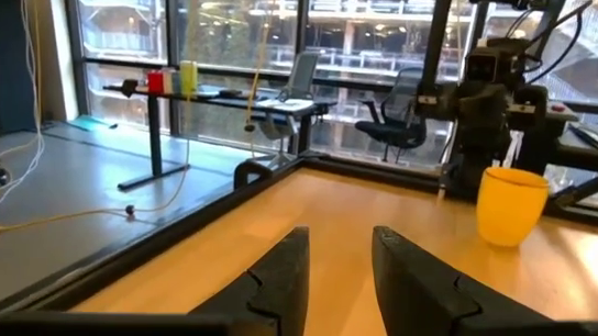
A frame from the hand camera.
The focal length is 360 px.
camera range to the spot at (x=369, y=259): 1.5 ft
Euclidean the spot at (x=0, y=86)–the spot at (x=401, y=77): 12.9 ft
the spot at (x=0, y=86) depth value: 11.7 ft
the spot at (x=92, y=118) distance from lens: 14.6 ft
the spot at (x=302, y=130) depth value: 8.2 ft
